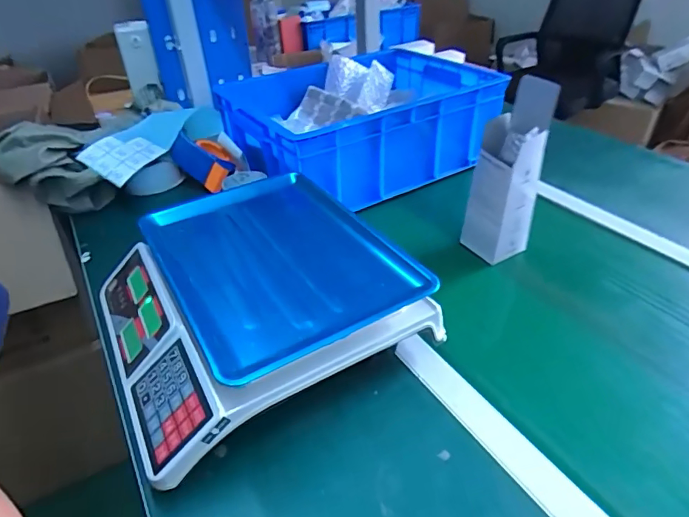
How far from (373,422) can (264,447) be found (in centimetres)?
11.4

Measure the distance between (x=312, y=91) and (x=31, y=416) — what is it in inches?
39.52

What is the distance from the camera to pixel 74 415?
1145 millimetres

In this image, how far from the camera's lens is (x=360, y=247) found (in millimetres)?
558

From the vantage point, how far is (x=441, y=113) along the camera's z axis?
2.747 feet

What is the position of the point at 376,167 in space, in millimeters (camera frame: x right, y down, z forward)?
(56, -160, 825)

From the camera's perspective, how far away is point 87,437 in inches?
46.34

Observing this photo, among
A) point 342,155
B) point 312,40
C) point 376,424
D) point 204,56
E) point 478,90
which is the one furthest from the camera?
point 312,40

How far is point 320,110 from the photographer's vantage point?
1.001 metres

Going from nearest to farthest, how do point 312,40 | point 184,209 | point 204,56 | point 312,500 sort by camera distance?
1. point 312,500
2. point 184,209
3. point 204,56
4. point 312,40

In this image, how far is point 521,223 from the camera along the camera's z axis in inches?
27.09

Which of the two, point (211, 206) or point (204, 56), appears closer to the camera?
point (211, 206)

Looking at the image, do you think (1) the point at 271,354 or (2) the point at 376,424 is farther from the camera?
(2) the point at 376,424

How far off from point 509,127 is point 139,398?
1.881ft

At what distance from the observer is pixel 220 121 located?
0.988 m

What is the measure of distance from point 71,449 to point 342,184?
0.977m

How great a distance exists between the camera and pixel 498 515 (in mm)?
405

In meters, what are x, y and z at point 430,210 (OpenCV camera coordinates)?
(0.150, -0.084, 0.822)

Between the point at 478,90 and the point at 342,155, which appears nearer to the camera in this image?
the point at 342,155

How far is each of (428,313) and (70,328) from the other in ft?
2.971

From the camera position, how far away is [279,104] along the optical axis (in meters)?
1.074

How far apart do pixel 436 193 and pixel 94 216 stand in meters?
0.645

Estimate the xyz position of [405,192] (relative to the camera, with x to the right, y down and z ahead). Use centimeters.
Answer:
(11.5, -12.4, 88.5)
